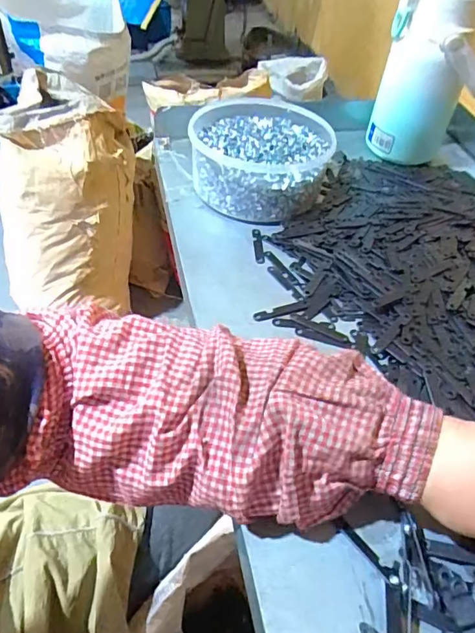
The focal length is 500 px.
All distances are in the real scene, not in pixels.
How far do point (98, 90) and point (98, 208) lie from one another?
519 mm

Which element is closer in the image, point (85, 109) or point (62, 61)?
point (85, 109)

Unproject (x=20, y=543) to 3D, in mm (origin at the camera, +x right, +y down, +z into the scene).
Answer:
(-210, 219, 485)

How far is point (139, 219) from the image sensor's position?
1.526 metres

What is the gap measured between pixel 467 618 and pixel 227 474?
0.463 feet

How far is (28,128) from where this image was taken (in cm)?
109.5

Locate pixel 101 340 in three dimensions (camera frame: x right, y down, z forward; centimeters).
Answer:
(-8.0, 1.4, 29.5)

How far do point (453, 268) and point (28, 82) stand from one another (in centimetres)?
120.8

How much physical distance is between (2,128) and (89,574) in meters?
0.984

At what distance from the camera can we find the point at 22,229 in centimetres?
118.3

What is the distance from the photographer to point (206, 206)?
53.0 centimetres

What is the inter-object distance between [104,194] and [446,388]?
1.030m

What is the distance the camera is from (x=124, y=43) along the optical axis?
1.328 m

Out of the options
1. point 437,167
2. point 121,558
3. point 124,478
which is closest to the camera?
point 124,478

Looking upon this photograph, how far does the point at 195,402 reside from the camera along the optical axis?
284 mm

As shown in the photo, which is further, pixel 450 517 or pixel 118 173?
pixel 118 173

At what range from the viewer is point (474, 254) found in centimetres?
48.7

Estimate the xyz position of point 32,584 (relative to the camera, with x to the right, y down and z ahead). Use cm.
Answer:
(-18.1, 23.7, 44.4)

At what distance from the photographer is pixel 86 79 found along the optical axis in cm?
147.3

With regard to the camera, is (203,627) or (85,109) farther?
(85,109)

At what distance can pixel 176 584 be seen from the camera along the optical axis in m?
0.513

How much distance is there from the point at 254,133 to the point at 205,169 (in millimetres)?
79

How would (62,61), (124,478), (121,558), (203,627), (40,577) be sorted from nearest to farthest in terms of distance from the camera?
(124,478), (40,577), (121,558), (203,627), (62,61)
